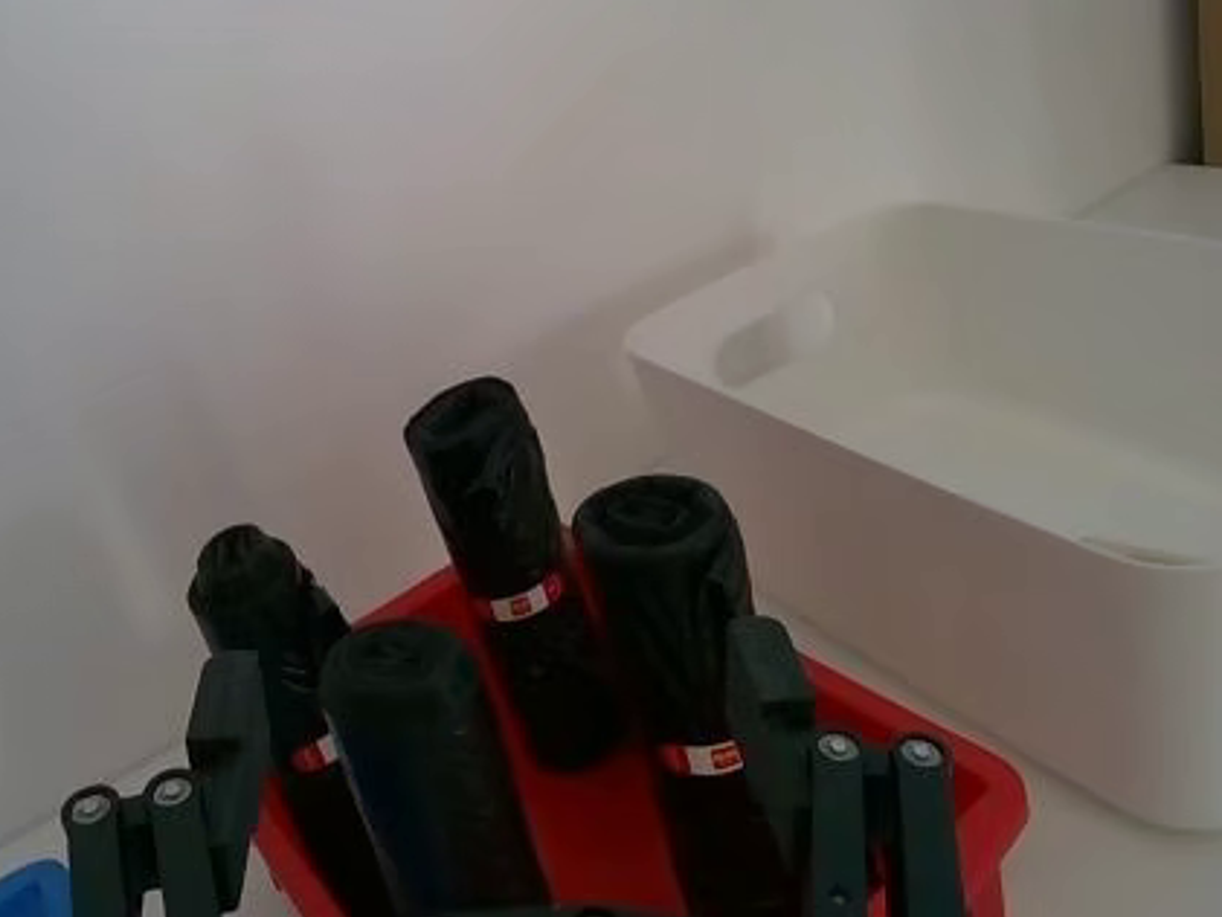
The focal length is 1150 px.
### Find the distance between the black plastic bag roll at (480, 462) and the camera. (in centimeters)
39.2

